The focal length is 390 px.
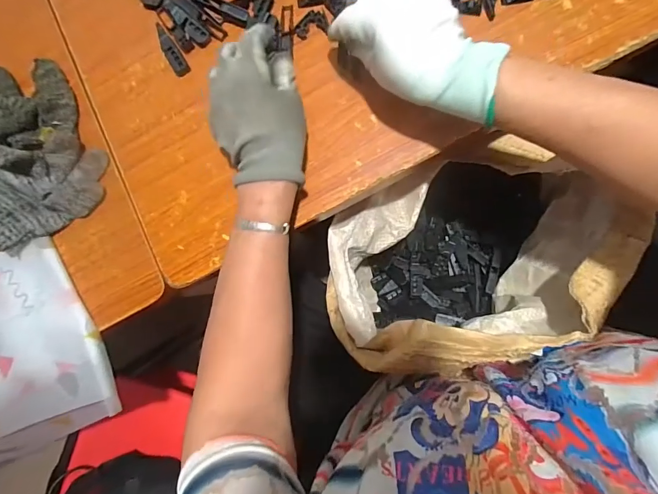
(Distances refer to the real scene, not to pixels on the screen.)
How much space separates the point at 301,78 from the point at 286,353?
290 mm

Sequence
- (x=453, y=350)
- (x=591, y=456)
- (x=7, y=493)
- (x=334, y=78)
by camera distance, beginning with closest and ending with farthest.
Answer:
1. (x=591, y=456)
2. (x=453, y=350)
3. (x=334, y=78)
4. (x=7, y=493)

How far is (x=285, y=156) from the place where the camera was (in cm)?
34.6

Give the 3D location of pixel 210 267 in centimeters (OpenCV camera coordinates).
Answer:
(-12.6, 2.1, 41.8)

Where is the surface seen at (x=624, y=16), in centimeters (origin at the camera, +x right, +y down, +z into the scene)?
(28.4, -22.2, 36.4)

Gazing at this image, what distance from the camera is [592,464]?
0.608 ft

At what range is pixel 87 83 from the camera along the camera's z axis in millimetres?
464

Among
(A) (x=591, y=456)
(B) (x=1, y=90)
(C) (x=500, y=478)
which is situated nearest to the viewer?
(A) (x=591, y=456)

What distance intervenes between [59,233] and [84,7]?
276 mm

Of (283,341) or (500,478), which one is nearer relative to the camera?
(500,478)

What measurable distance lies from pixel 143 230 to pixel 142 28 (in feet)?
0.788

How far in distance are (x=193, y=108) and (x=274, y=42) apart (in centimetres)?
11.6

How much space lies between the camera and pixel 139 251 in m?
0.431

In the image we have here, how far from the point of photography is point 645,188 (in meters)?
0.260

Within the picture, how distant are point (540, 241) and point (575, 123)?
25.1 centimetres

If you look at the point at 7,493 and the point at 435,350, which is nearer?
the point at 435,350

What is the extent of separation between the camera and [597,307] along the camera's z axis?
0.378 metres

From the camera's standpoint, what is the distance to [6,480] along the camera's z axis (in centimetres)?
107.0

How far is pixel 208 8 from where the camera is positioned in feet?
1.405

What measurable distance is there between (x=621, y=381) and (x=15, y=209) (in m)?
0.573

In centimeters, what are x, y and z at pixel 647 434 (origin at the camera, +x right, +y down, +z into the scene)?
(15.9, 9.3, 19.4)

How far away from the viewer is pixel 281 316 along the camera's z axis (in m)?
0.352
